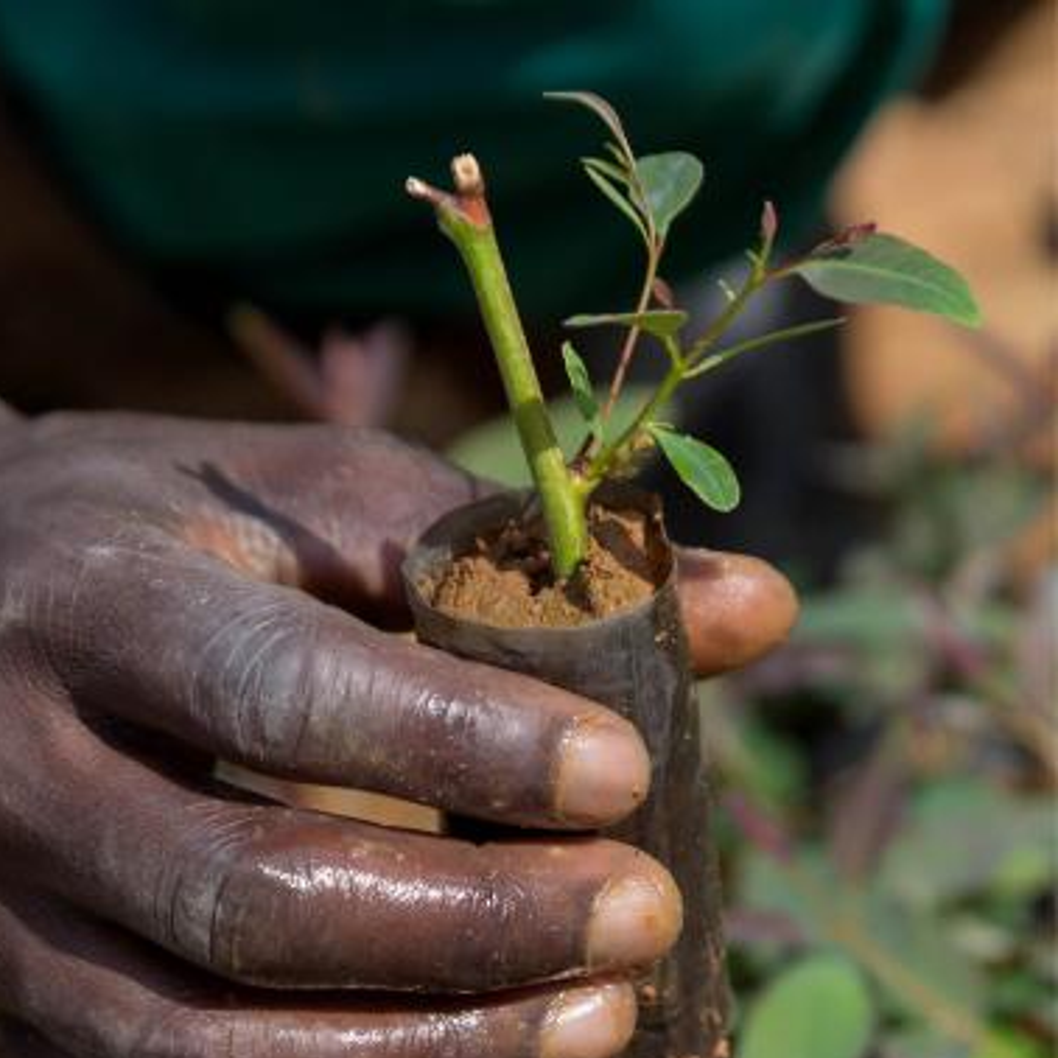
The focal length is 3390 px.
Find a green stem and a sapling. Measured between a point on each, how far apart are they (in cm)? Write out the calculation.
Green stem: at (510, 359), depth ≈ 52.0 cm
Sapling: at (622, 625), depth ≈ 52.6 cm
Gap across the image ≈ 4.4 cm
Depth gap = 52.6 - 52.0 = 0.6 cm
Total distance = sqrt(gap across the image^2 + depth gap^2) = sqrt(4.4^2 + 0.6^2) = 4.4 cm
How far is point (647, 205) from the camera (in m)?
0.515
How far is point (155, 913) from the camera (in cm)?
54.3
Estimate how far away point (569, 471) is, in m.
0.536
